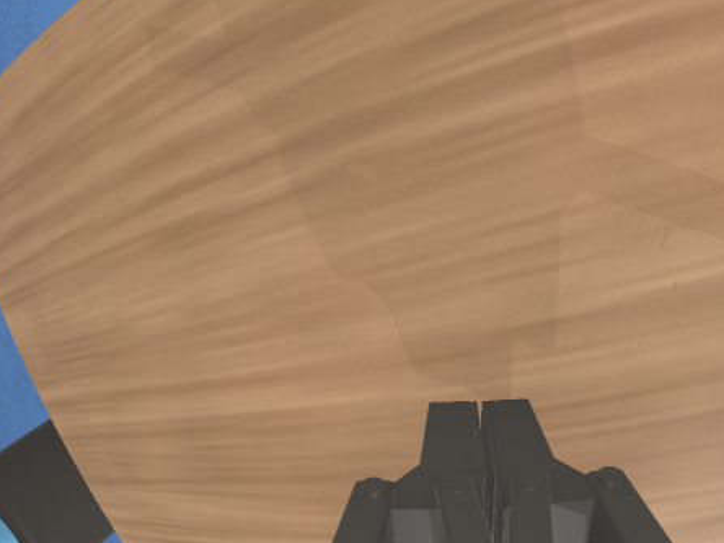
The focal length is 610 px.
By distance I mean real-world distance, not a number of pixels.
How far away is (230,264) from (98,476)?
158 millimetres

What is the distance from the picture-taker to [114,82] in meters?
0.175

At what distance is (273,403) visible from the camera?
0.188 m

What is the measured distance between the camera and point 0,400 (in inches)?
69.63

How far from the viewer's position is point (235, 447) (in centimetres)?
20.5

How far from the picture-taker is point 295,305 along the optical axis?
0.170m

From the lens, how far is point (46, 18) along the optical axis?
3.665 ft

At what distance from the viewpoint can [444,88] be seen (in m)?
0.131

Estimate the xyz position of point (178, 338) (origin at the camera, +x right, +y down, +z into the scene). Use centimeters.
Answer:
(-6.2, 2.3, 19.8)

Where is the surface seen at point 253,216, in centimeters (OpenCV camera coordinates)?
(-3.0, -1.5, 16.7)

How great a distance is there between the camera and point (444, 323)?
0.151m

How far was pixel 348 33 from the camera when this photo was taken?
0.137m

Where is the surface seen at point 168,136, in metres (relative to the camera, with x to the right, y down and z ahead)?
(-0.058, -0.039, 0.172)

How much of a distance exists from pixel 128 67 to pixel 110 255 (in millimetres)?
66
